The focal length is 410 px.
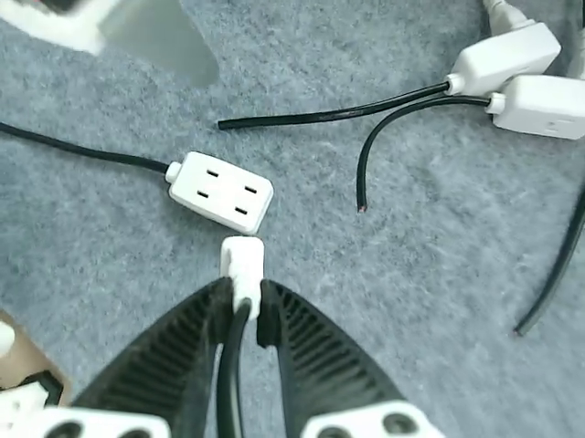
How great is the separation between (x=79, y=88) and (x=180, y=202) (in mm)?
113

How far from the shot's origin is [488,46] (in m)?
0.211

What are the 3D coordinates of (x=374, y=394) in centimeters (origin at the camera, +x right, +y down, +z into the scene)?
(1.8, 3.6, 8.4)

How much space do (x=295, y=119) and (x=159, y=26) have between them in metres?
0.106

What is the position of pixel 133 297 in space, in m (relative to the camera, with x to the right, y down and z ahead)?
(-0.085, 0.045, 0.232)

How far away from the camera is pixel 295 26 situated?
0.854 feet

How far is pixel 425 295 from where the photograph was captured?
233mm

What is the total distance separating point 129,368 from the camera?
0.089m

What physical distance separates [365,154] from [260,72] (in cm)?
8.5

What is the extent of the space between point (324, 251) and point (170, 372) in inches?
6.32

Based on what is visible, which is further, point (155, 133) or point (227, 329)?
point (155, 133)

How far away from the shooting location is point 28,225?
9.49 inches

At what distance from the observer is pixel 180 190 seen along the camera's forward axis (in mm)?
220

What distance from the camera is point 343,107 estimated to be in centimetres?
25.0

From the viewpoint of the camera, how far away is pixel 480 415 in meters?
0.220

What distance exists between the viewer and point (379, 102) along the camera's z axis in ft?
0.767

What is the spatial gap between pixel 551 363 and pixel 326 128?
0.179m

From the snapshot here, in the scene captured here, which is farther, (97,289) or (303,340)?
(97,289)

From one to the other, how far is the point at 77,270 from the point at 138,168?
67 millimetres

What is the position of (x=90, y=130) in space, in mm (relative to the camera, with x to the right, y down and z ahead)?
(-122, -54, 259)

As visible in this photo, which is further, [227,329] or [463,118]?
[463,118]
